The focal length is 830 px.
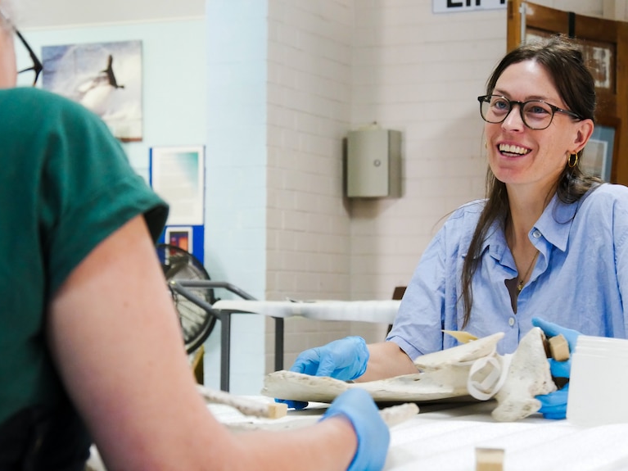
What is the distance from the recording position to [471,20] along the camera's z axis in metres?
4.95

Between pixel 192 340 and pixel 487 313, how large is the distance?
3447 mm

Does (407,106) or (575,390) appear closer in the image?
(575,390)

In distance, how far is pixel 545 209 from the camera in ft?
5.81

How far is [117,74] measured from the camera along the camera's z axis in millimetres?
6525

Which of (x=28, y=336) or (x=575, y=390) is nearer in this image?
(x=28, y=336)

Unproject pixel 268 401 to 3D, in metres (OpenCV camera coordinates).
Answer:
(-0.08, 0.28, 1.42)

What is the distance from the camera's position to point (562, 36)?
2121mm

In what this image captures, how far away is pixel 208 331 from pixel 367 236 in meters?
1.13

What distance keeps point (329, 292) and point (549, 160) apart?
127 inches

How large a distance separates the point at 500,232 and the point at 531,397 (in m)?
0.70

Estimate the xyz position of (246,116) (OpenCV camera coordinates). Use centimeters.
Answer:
(-37, -65, 458)

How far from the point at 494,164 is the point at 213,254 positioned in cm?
293

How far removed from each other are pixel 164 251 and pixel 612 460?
14.8 feet

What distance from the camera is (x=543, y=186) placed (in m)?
1.83

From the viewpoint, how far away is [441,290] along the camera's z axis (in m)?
1.85

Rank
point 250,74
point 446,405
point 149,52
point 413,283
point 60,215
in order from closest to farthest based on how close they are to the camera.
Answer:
point 60,215, point 446,405, point 413,283, point 250,74, point 149,52

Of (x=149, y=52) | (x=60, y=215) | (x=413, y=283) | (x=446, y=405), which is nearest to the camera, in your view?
(x=60, y=215)

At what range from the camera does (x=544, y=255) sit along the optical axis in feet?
5.62

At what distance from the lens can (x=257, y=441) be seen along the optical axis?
2.11 feet

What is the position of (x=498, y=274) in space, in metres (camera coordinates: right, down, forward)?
(0.39, 0.08, 1.76)

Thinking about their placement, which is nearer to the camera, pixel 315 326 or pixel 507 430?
pixel 507 430

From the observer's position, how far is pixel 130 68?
6499mm
